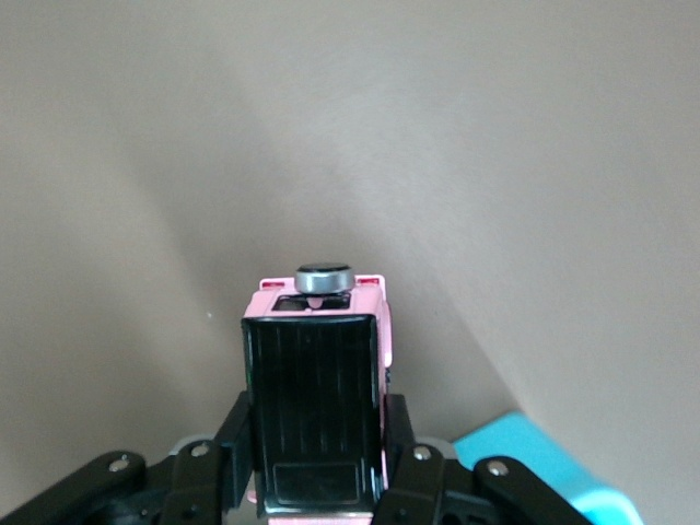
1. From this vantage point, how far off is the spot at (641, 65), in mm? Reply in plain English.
Seen from the camera, the spot at (641, 65) lies at a depth of 253 millimeters.
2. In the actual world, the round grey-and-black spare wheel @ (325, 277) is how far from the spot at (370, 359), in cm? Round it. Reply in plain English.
As the crow flies, the round grey-and-black spare wheel @ (325, 277) to the spot at (370, 359) is 3 centimeters.
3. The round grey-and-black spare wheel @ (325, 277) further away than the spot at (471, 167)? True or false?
false
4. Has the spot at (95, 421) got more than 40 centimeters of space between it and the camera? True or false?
false
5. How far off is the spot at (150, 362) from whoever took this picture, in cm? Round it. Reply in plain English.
The distance between the lens and the spot at (150, 362) is 28 centimeters.
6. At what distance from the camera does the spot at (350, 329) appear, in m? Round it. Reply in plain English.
Seen from the camera, the spot at (350, 329) lies at a depth of 0.13 meters.
